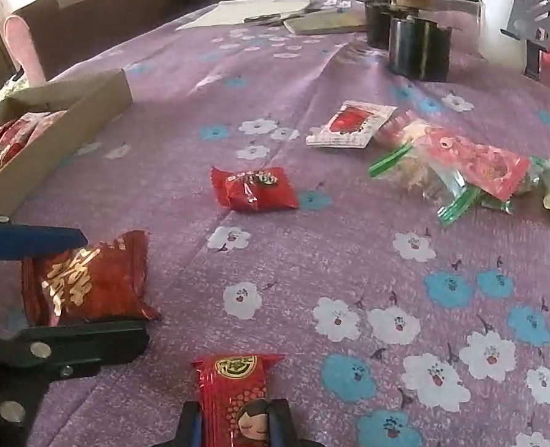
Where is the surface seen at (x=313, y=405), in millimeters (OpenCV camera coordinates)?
(14, 61, 119)

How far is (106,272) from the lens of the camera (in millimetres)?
150

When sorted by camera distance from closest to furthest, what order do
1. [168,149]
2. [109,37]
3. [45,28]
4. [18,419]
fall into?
[18,419] < [168,149] < [45,28] < [109,37]

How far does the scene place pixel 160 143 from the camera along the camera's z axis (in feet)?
0.877

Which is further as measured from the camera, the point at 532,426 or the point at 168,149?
the point at 168,149

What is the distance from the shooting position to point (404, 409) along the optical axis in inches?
4.51

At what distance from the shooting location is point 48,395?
0.413 feet

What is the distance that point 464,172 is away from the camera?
0.189 metres

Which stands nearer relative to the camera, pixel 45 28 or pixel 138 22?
pixel 45 28

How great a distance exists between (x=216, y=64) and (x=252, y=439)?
0.377 metres

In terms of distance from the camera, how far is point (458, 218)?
18.3 centimetres

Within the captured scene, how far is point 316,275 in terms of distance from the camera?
163 mm

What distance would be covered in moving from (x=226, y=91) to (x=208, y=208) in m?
0.162

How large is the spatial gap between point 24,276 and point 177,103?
8.42 inches

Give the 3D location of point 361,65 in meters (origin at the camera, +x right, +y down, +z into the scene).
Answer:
(0.085, -0.156, 0.341)

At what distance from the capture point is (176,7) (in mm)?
1575

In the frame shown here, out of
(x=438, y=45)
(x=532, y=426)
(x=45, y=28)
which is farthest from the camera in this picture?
(x=45, y=28)

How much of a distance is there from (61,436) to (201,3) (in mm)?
1836

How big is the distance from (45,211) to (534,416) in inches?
11.55

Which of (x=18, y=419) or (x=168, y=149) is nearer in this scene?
(x=18, y=419)

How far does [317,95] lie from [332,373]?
0.755 ft

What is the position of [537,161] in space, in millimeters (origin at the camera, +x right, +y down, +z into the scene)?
(166, -50, 199)

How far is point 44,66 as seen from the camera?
1.163 metres
